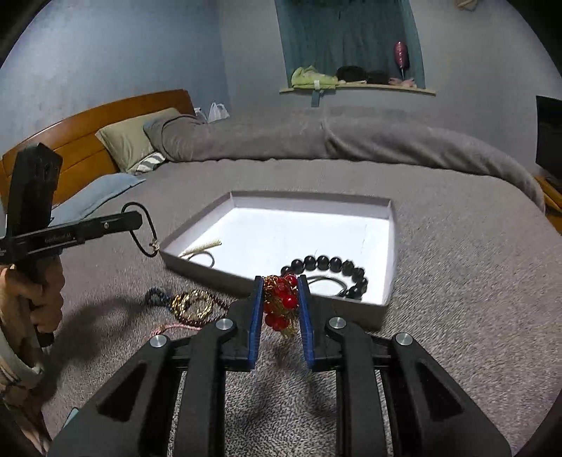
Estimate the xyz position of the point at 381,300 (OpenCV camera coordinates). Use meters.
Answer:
(0.100, 0.067, 0.185)

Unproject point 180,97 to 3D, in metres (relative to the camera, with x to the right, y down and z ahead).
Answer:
(-0.874, -1.186, 1.512)

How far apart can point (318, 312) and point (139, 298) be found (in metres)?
0.256

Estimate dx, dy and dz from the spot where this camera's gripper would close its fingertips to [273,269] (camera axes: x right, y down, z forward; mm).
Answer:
(-7, 9, 126)

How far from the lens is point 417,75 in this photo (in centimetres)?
135.9

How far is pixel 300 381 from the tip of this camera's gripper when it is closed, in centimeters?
7.7

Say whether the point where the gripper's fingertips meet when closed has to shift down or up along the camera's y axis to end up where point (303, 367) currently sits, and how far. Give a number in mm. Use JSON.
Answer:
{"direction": "down", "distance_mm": 70}

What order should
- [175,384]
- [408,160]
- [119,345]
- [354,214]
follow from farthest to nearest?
[408,160] → [354,214] → [119,345] → [175,384]

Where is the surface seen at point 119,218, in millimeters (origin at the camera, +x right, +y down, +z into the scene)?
(-153, -12, 168)

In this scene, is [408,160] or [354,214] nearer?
[354,214]

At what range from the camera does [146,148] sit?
1.084 meters

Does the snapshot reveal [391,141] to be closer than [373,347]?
No

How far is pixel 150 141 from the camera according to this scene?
1.096 meters

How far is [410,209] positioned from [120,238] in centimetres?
59.8

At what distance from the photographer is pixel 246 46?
1770 millimetres

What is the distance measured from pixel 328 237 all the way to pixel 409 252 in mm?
111

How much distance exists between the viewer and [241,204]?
0.411 metres

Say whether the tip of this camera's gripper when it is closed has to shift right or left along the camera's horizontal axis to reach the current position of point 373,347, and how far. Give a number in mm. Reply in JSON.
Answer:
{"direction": "right", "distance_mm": 34}

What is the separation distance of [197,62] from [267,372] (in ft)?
8.283

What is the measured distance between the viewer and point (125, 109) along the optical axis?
1.085 metres

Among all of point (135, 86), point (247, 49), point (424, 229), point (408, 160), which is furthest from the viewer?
point (247, 49)

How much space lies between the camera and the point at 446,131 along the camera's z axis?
0.480m

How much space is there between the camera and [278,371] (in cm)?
14.4

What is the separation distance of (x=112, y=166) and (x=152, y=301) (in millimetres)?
1341

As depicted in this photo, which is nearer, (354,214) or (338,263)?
(338,263)

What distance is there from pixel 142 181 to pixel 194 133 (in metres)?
0.438

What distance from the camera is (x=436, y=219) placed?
280 millimetres
